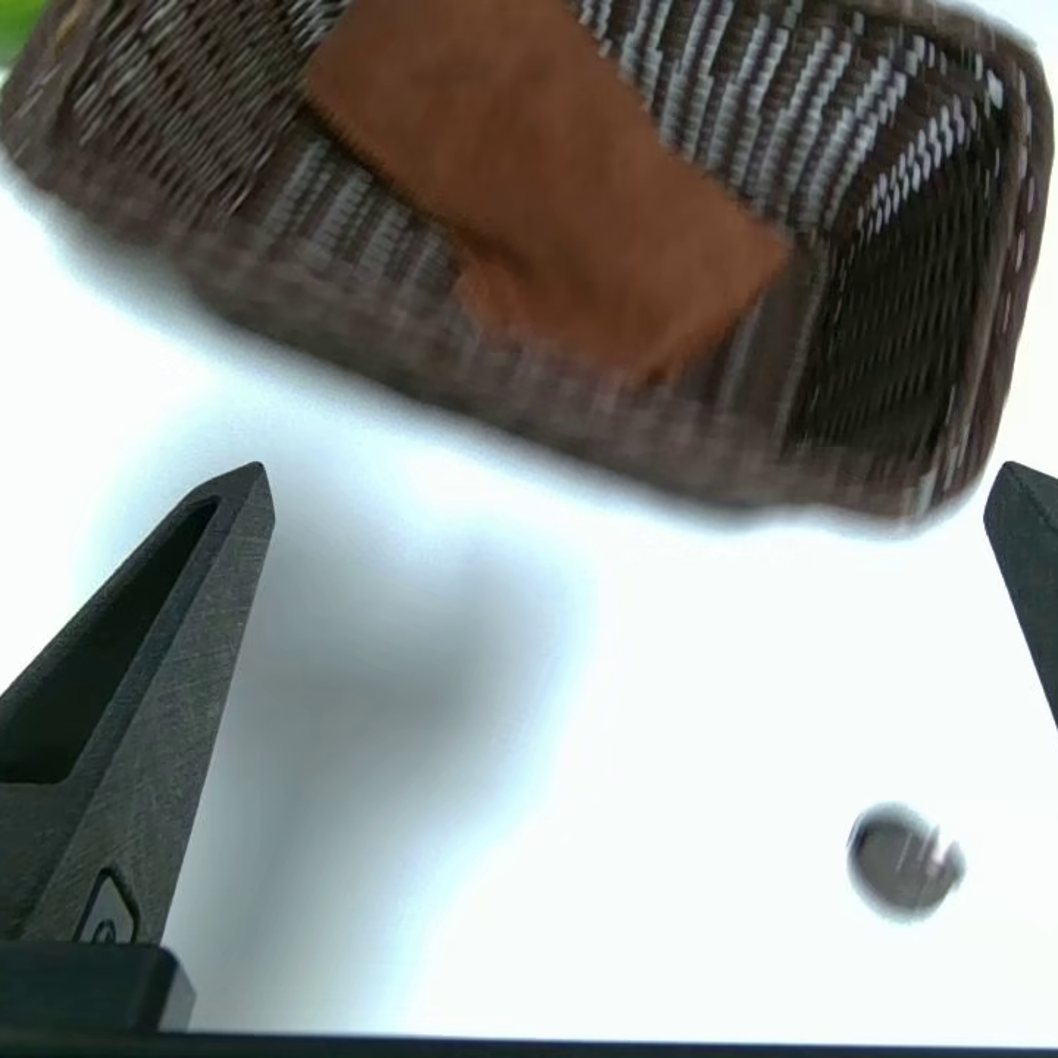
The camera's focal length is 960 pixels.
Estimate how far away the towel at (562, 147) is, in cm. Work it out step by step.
Real size ≈ 8.9 cm
Edge pixels: (454, 247), (631, 84)
Size in the image = √((631 - 454)² + (247 - 84)²) = 241 px
Depth = focal length × real size / size in the image = 960 × 8.9 / 241 = 35.5 cm
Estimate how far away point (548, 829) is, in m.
0.32
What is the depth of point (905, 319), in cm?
33.3
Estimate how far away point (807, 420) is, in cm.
37.0
